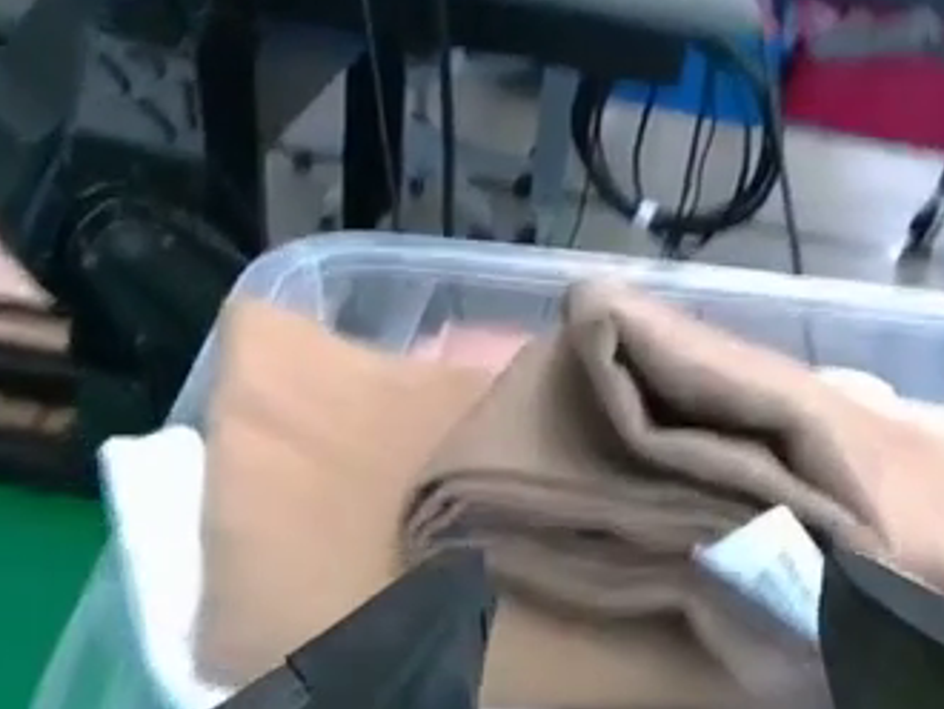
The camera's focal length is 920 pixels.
1. What's the camera's distance to the folded tan towel near (616, 467)? A rough figure will do. Spell it out.
One hundred sixty-two millimetres
2. The gripper needs to line up with the folded tan towel near (616, 467); what side-to-side move does that take? A rough figure will do. Spell it out.
Left: three millimetres
